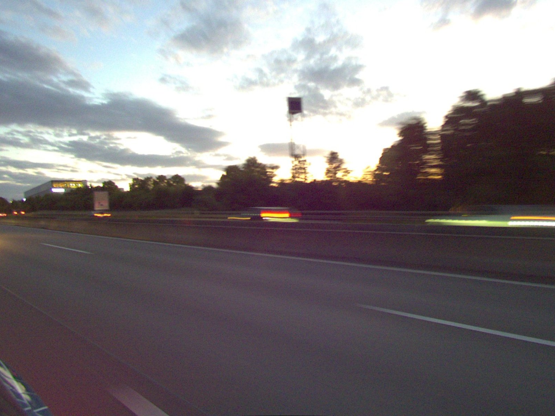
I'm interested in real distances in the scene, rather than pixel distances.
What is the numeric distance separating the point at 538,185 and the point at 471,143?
244 inches

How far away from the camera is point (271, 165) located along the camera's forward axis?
6342cm

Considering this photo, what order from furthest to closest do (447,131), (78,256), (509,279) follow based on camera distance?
(447,131) → (78,256) → (509,279)

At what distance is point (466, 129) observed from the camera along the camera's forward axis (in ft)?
101

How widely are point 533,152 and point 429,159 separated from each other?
8580 millimetres

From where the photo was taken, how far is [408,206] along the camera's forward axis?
3587 cm

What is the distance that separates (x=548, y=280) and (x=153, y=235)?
54.3 feet

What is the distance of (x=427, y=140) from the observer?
32.3 metres

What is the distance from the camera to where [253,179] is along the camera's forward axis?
5629 centimetres

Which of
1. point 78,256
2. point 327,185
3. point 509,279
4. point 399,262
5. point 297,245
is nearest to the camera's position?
point 509,279

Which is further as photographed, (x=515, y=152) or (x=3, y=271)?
(x=515, y=152)

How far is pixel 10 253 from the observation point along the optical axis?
45.0 ft

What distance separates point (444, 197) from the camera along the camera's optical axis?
32.7 m

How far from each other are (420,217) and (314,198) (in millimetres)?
25834

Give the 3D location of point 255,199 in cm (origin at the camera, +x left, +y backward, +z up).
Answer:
(352, -5651, 141)

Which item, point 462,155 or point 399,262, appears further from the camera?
point 462,155

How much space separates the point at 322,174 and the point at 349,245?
6540 cm

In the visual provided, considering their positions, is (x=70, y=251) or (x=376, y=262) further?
(x=70, y=251)

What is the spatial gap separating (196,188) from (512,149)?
204 feet

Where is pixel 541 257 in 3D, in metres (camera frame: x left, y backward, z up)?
(-5.53, -7.08, -1.01)

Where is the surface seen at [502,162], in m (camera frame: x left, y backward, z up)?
(-18.97, -28.64, 3.76)

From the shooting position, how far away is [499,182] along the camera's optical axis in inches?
1134

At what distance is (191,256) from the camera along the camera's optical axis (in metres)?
11.7
